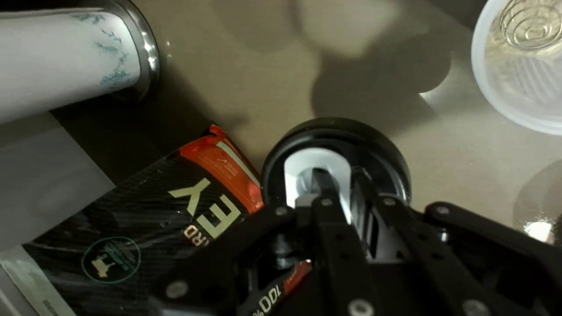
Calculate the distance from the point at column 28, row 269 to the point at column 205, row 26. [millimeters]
360

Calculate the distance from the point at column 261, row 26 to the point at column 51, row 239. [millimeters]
346

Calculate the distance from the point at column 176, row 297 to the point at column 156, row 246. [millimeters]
329

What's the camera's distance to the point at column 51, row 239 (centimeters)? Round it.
34

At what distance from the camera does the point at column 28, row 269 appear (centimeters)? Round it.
33

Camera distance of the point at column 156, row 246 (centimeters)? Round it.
38

